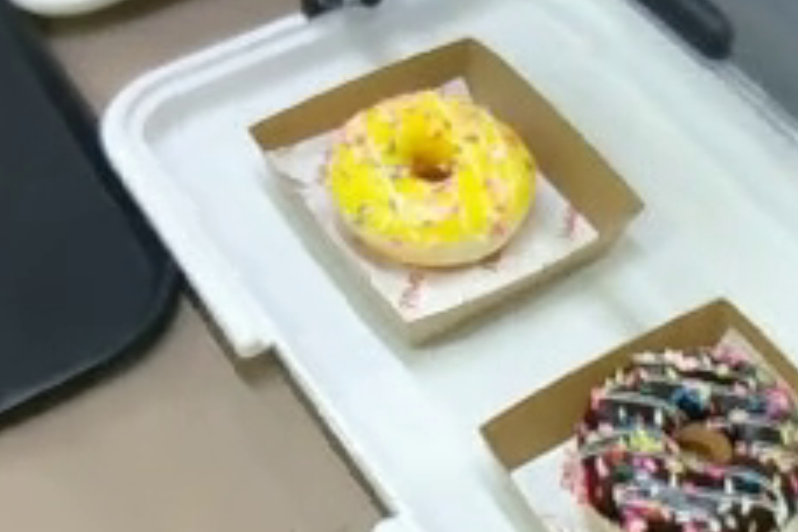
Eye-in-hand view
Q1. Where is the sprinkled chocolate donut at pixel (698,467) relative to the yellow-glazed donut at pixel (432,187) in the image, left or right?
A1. right

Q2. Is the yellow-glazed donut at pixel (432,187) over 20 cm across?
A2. no

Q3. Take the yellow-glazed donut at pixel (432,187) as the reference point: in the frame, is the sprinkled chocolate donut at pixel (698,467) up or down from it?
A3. down

